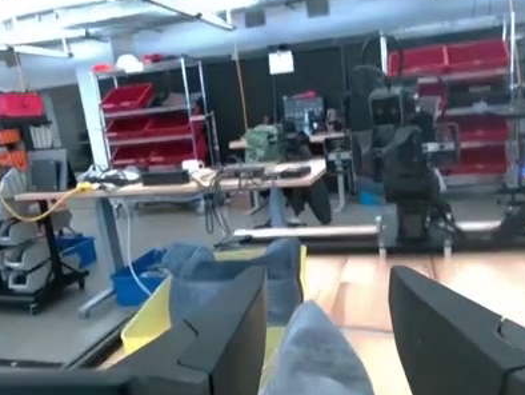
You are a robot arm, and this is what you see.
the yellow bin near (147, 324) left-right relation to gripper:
Left.
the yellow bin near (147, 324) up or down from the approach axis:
Down.
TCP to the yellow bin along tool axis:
29.6 cm.
